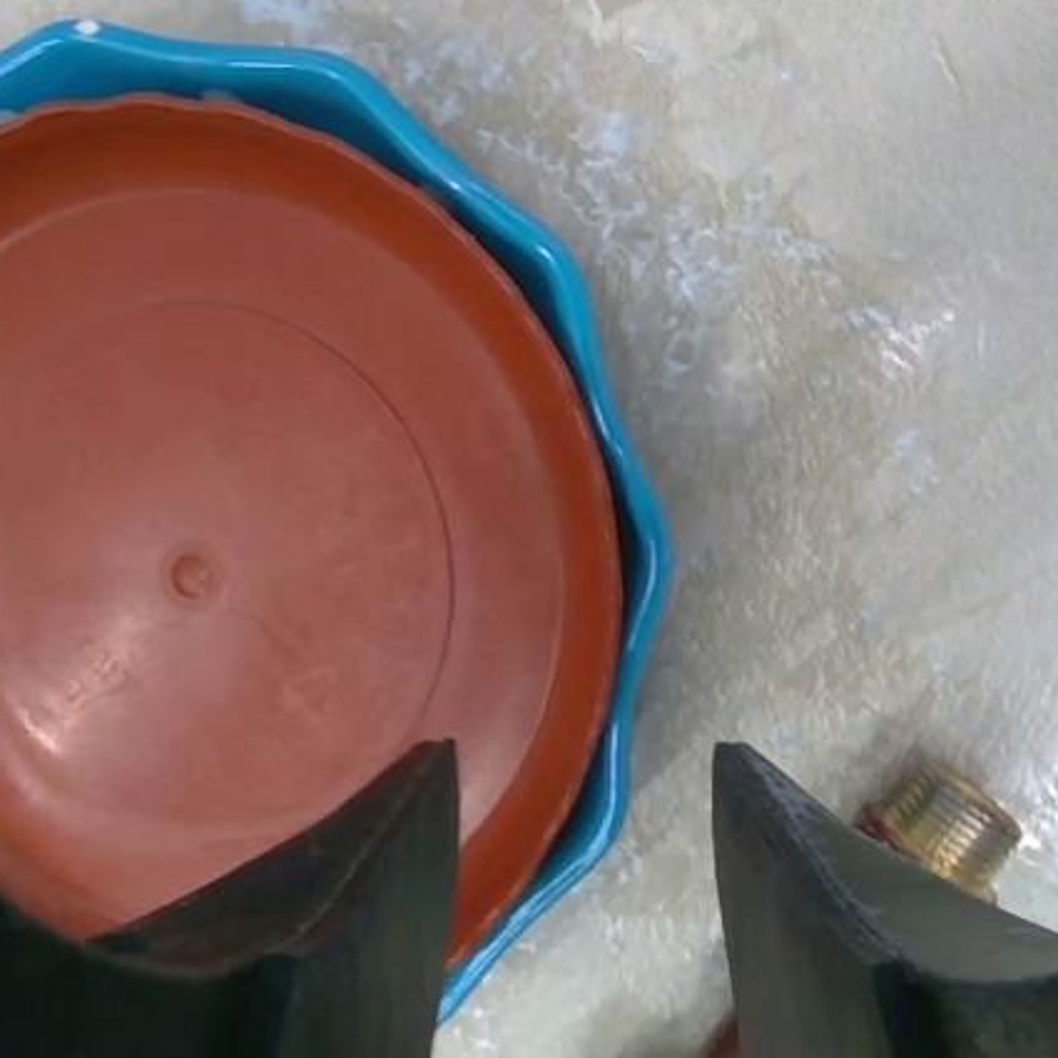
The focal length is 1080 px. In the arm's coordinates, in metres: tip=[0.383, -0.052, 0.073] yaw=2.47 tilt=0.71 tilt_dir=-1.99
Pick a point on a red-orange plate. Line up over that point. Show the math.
Red-orange plate: at (175, 531)
Where the gripper would land: (631, 696)
Gap right in the picture ≈ -0.092 m
Gap up in the picture ≈ 0.026 m
Picture right, in the arm's axes = (cos(yaw), sin(yaw)) = (cos(2.47), sin(2.47)) = (-0.783, 0.622)
Picture up, in the arm's axes = (-sin(yaw), cos(yaw)) = (-0.622, -0.783)
Move = gap right * picture right + gap up * picture up = -0.092 * (-0.783, 0.622) + 0.026 * (-0.622, -0.783) = (0.056, -0.078) m
Target = tip + move = (0.383, -0.052) + (0.056, -0.078) = (0.439, -0.130) m
Distance to move = sqrt(0.056^2 + (-0.078)^2) = 0.096 m
Lined up before moving (within 0.02 m)? 0.096 >= 0.02, so no
